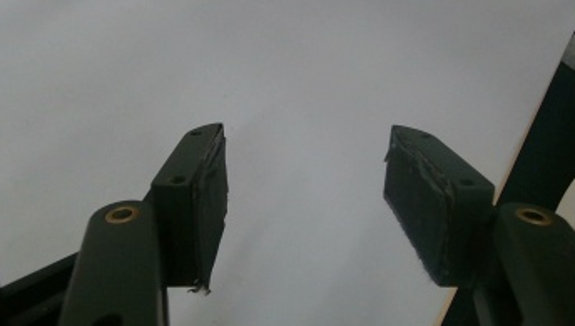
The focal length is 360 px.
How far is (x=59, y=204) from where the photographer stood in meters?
0.158

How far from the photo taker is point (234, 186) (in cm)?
17.8

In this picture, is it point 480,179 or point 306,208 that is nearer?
point 480,179

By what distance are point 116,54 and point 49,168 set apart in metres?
0.068

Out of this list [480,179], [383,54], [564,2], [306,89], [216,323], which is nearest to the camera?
[480,179]

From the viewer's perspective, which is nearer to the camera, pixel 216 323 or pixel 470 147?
pixel 216 323

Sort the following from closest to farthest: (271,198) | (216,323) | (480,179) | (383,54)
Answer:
1. (480,179)
2. (216,323)
3. (271,198)
4. (383,54)

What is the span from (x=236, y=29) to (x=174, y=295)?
0.488ft

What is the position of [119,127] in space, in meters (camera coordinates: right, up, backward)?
(-0.082, 0.017, -0.176)

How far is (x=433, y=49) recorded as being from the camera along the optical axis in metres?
0.241

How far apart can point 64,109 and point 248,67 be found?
96mm

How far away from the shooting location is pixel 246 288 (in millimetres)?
162

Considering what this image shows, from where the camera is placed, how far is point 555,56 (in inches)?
10.43

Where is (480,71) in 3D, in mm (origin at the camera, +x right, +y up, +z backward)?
(130, 62, -243)

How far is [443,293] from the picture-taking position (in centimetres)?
18.1

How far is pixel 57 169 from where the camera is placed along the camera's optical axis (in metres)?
0.163

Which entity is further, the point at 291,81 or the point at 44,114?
the point at 291,81

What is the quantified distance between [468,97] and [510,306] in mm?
190

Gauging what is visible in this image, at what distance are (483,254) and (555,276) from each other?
0.021 metres

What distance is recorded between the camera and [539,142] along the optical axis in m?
0.318

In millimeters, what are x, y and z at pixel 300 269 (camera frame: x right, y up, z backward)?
(6, -50, -170)

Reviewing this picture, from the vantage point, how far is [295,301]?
16.4 cm

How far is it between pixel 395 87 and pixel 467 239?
0.157 meters
